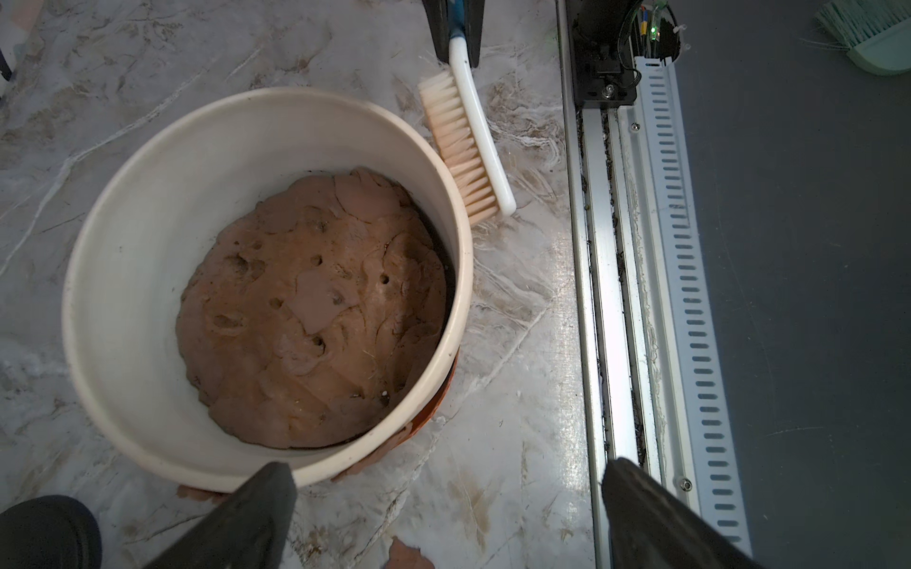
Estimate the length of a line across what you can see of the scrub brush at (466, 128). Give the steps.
Real size: about 3.3 cm
Endpoints: (434, 138), (487, 122)
Size in the image = sqrt((487 - 434)^2 + (138 - 122)^2) = 55 px
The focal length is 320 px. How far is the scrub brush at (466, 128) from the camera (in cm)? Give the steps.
Depth = focal length * real size / size in the image = 320 * 3.3 / 55 = 19.2 cm
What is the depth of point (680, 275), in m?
0.331
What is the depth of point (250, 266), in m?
0.225
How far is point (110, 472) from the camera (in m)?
0.297
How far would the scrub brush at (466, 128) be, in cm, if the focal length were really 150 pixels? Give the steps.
Depth = focal length * real size / size in the image = 150 * 3.3 / 55 = 9.0 cm
